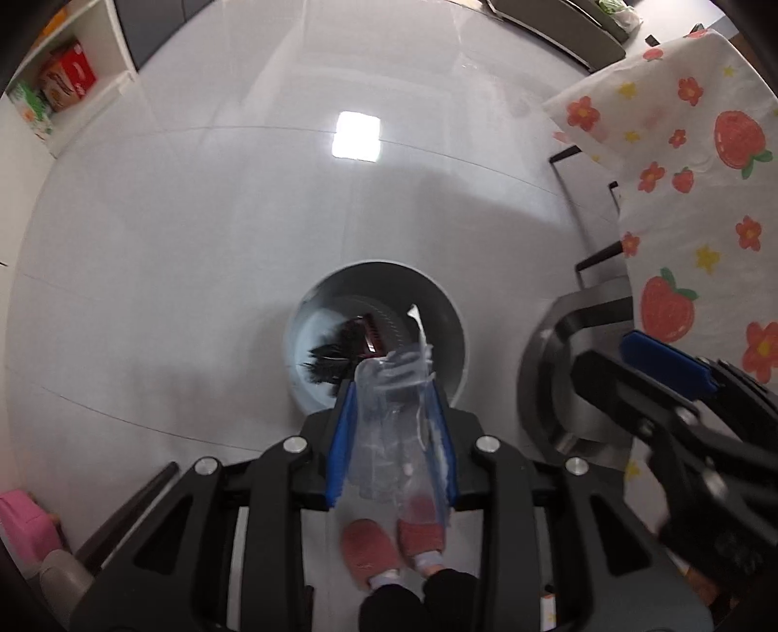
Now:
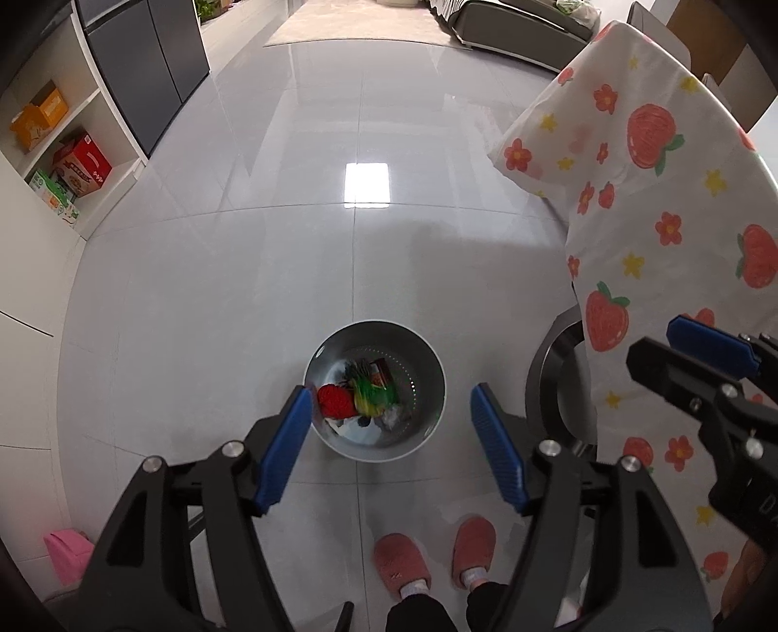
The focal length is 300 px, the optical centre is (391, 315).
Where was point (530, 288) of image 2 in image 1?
[535, 262]
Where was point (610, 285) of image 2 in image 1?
[676, 274]
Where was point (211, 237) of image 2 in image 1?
[189, 155]
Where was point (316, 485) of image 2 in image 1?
hidden
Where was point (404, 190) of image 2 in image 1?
[416, 134]
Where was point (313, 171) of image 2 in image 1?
[317, 98]
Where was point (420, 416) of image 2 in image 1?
hidden
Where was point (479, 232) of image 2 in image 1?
[490, 193]
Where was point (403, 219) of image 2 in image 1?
[411, 163]
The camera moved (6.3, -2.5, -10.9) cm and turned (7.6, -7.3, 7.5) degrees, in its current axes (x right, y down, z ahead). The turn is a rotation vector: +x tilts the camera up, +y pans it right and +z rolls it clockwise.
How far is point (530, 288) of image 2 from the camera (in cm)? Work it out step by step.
Match in image 1: (535, 262)
Lens distortion: too large to triangulate
Estimated depth ≈ 83.7 cm
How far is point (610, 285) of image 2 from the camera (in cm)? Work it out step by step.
Match in image 1: (676, 274)
Lens distortion: too large to triangulate
Estimated depth ≈ 28.0 cm
